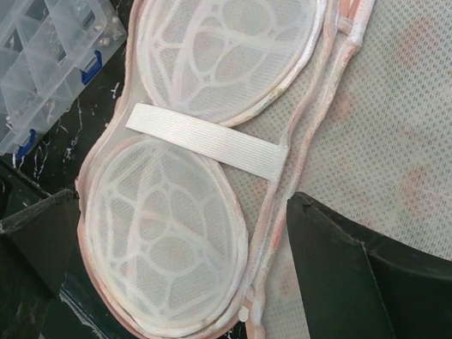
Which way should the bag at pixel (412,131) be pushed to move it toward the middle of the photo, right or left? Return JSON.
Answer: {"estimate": "left"}
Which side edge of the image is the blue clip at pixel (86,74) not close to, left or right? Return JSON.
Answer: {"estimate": "right"}
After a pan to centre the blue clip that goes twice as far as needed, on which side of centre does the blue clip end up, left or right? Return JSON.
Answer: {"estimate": "right"}
